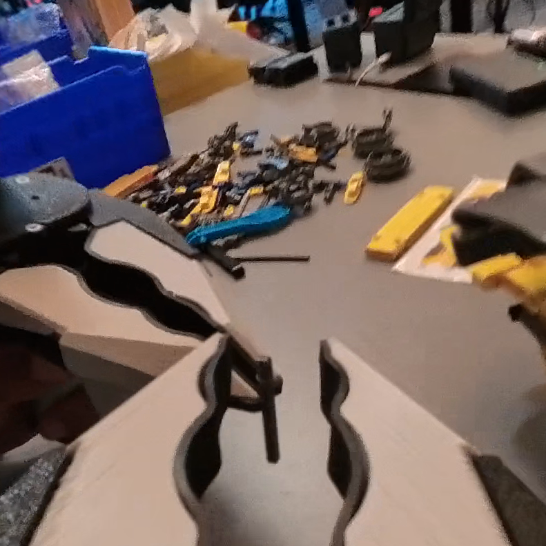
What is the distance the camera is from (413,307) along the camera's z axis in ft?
1.081

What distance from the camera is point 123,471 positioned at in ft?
0.282

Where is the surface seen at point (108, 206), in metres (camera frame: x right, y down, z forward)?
(-0.070, -0.025, 0.247)

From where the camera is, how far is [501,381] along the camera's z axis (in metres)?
0.261

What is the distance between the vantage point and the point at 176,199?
553mm

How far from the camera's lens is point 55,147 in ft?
2.042

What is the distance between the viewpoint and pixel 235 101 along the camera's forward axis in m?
0.831

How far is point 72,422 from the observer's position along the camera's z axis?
0.791 ft

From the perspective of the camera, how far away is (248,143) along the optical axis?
64.8 centimetres

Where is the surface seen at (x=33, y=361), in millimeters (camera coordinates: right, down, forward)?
(-98, 38, 225)

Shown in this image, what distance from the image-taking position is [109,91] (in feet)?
2.073

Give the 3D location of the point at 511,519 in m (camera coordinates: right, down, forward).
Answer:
(0.035, 0.036, 0.075)
